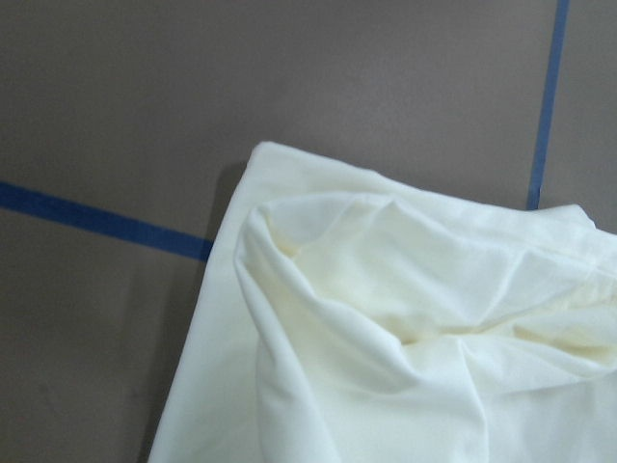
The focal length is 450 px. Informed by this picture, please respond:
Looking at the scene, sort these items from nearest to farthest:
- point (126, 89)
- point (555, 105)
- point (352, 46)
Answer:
point (126, 89) < point (352, 46) < point (555, 105)

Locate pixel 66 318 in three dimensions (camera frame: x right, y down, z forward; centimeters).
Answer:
(-9.6, 3.3, 17.7)

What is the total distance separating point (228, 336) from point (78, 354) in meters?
0.059

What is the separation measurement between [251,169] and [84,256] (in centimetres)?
7.9

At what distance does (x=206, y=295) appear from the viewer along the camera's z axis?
19.4 centimetres

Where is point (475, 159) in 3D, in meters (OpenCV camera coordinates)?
(0.099, -0.044, 0.266)

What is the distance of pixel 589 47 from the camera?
0.313 metres

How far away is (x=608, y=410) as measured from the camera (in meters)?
0.279

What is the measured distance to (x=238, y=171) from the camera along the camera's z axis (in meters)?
0.210

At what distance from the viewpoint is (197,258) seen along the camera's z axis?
0.198 m

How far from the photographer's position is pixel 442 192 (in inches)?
9.97

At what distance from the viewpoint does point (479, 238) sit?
0.233m

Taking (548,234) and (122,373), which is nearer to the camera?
(122,373)

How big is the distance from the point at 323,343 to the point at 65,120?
14.3cm

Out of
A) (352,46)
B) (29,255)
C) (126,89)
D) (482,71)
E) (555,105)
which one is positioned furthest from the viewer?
(555,105)

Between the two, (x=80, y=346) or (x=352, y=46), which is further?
(x=352, y=46)

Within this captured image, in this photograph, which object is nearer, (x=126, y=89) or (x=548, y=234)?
(x=126, y=89)

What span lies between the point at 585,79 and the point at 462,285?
192 millimetres

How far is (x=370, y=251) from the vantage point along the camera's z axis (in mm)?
212

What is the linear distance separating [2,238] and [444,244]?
0.192 meters

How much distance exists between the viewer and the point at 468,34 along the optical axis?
271 millimetres

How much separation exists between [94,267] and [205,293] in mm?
46

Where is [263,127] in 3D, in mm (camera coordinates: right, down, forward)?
(-22, -51, 216)
